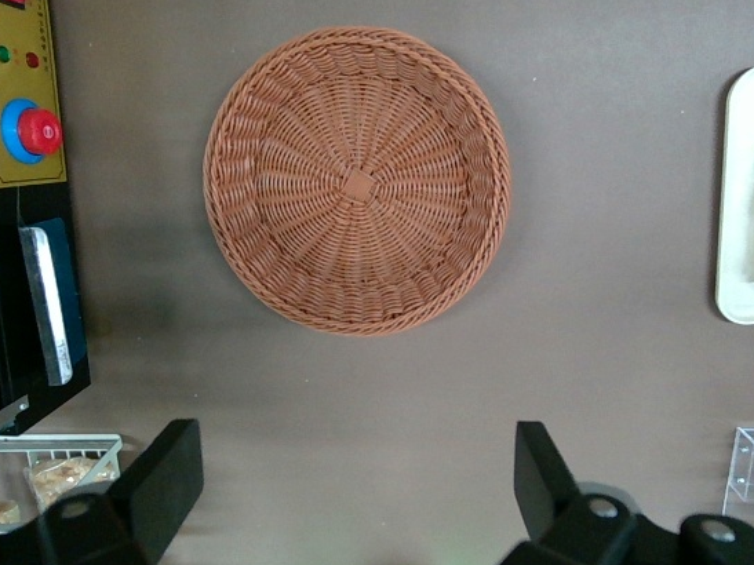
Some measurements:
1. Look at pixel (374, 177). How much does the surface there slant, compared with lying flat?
1 degree
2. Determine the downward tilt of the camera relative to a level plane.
72 degrees
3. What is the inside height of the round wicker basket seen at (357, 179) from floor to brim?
0.043 metres
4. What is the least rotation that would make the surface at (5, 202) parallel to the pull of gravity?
2 degrees
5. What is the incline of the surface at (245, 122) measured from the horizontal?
58 degrees
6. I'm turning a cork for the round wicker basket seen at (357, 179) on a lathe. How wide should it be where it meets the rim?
0.275 metres
